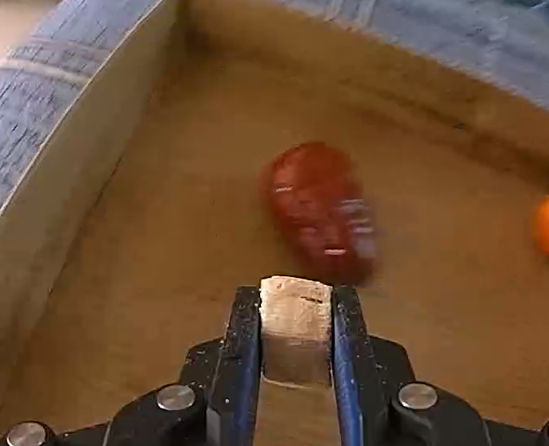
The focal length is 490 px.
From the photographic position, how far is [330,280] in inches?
6.17

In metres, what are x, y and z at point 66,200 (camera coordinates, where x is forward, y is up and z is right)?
(0.147, 0.006, -0.066)

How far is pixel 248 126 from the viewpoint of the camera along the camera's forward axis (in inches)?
7.28

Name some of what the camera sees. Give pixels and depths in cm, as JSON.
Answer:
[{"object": "pale chunk", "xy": [294, 334], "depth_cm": 10.6}]

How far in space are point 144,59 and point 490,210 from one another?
148 mm

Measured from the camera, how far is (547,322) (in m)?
0.172

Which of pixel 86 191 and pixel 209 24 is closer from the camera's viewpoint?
pixel 86 191

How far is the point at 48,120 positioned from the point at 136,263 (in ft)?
0.217

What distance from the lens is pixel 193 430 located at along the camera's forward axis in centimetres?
7.5

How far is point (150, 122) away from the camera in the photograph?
0.178 m

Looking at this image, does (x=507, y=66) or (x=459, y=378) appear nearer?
(x=459, y=378)

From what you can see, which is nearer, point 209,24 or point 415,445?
point 415,445

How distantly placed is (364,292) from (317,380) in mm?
60

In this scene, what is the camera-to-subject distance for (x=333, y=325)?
107mm

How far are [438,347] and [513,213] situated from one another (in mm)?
70

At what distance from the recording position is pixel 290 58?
7.47 inches

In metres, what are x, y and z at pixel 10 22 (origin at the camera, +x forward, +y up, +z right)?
(1.110, 0.517, -0.720)

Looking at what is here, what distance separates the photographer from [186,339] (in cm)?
14.6
